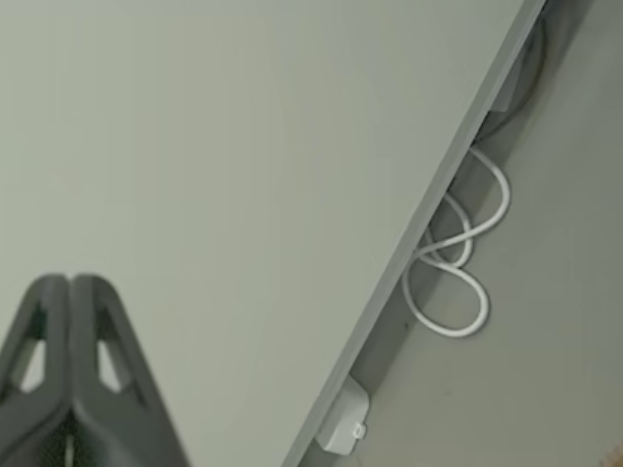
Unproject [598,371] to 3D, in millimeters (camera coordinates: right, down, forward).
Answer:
(233, 117, 706)

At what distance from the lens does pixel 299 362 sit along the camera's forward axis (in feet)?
2.98

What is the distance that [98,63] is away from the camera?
2.189 ft

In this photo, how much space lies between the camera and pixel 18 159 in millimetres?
685

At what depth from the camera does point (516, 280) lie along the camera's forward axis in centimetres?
82.0

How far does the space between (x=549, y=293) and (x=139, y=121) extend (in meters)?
0.42

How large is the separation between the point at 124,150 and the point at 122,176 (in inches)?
1.08

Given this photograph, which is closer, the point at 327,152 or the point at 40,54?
the point at 40,54

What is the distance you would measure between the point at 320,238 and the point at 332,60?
0.642 ft

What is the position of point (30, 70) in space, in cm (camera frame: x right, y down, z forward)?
(-25.7, -15.6, 64.9)

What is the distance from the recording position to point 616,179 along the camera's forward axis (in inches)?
29.09

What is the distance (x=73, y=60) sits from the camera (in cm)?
65.8

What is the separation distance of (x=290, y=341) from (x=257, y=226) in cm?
16.4

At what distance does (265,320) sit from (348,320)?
0.10 meters

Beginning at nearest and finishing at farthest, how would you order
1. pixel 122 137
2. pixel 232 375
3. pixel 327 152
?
pixel 122 137 → pixel 327 152 → pixel 232 375

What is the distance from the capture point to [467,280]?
2.864ft

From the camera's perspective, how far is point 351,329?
2.971 feet

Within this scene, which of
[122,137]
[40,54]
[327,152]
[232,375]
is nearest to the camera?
[40,54]

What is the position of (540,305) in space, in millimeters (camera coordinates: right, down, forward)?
(207, 69, 781)

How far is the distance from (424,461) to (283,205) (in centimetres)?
33.0

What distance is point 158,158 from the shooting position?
2.399 ft
